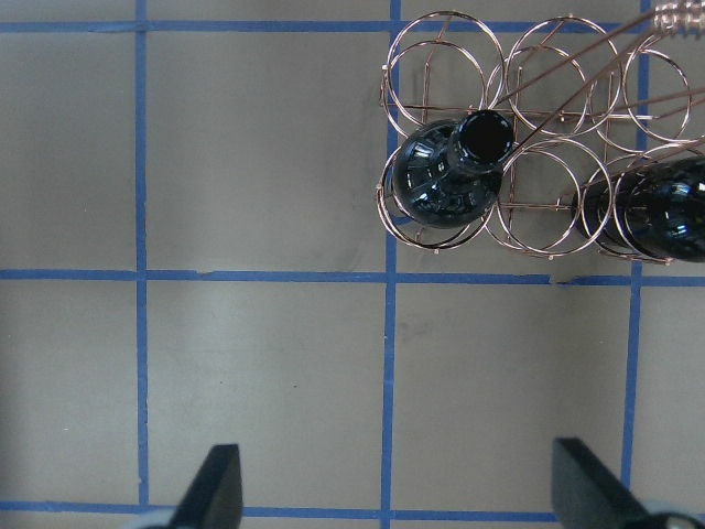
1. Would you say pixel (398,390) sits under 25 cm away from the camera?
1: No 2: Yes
1
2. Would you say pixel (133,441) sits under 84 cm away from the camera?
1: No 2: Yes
2
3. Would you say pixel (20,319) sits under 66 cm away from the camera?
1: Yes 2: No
1
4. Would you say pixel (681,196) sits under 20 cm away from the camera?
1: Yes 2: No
2
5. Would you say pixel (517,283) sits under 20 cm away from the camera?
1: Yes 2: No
2
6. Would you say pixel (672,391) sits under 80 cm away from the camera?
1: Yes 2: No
1
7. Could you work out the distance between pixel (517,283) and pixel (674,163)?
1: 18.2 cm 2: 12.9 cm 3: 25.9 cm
1
